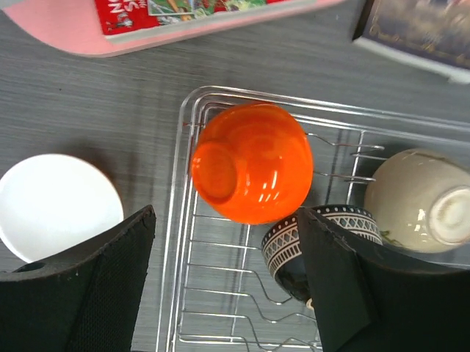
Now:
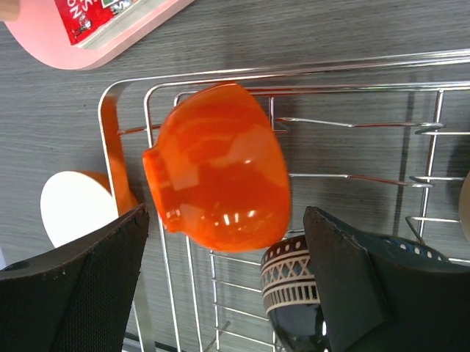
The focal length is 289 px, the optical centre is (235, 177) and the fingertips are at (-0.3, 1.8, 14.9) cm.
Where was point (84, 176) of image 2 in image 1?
[74, 159]
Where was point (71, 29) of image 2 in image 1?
[106, 21]
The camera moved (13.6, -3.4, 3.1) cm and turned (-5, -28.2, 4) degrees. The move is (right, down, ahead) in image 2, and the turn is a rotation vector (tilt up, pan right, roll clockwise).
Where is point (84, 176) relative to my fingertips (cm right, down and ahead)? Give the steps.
Same point in image 1: (74, 159)
Lens distortion: small
Without the rotation = (74, 159) rotated by (5, 28.2, -4) degrees = (228, 142)
Shift in x = 228 - 84 = 144 px
Pixels from centre = 228 - 235 = -7 px
Depth = (focal length · move right - pixels from centre · move ahead) / shift = (289 · 13.6 - (-7) · 3.1) / 144 = (3930.4 - (-21.7)) / 144 = 3952.1 / 144 = 27.4 cm
Right of the camera = (x - centre x) · depth / focal length = (84 - 235) · 27.4 / 289 = -14.3 cm
Down from the camera = (y - centre y) · depth / focal length = (176 - 177) · 27.4 / 289 = -0.1 cm
Offset = (right, down, depth) - fingertips = (-14.3, -0.1, 27.4) - (-0.3, 1.8, 14.9) = (-14.0, -1.9, 12.5) cm
Would the fingertips close on that exact spot? no
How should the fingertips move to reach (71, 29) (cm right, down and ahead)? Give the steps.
Same point in image 1: (106, 21)
Lens distortion: small
Without the rotation = (106, 21) rotated by (5, 28.2, -4) degrees = (243, 8)
Shift in x = 243 - 71 = 172 px
Pixels from centre = 243 - 235 = 8 px
Depth = (focal length · move right - pixels from centre · move ahead) / shift = (289 · 13.6 - 8 · 3.1) / 172 = (3930.4 - 24.8) / 172 = 3905.6 / 172 = 22.7 cm
Right of the camera ≈ -13.1 cm
Down from the camera ≈ -11.8 cm
Offset = (right, down, depth) - fingertips = (-13.1, -11.8, 22.7) - (-0.3, 1.8, 14.9) = (-12.8, -13.6, 7.8) cm
Would the fingertips close on that exact spot? no
